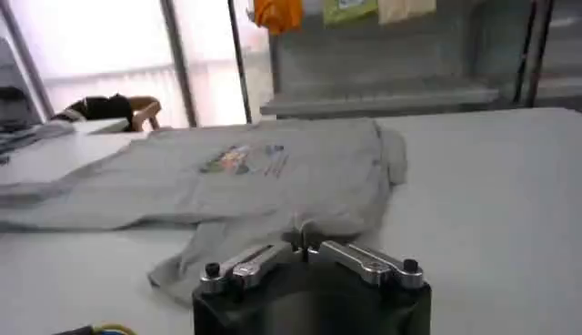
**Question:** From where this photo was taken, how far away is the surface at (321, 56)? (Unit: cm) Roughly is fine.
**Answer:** Approximately 150 centimetres.

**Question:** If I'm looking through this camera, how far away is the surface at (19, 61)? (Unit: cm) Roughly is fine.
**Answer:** Looks like 218 centimetres.

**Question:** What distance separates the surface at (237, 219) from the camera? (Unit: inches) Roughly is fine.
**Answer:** 12 inches from the camera.

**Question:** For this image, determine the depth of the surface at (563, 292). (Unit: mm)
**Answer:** It's roughly 202 millimetres from the lens.

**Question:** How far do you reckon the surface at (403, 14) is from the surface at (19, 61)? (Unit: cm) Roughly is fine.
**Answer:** About 265 centimetres, straight-line.

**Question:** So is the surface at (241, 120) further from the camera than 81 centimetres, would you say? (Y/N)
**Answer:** Y

